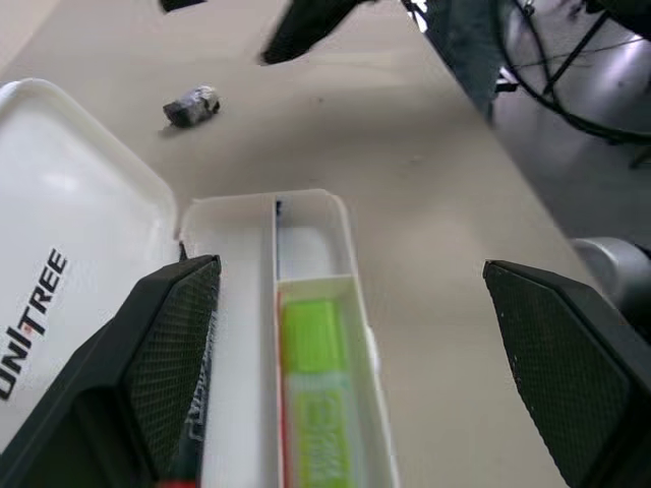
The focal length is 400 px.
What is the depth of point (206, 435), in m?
0.150
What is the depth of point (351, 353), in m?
0.168
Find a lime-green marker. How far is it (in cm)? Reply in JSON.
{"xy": [321, 437], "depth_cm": 14.4}
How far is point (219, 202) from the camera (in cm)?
21.7
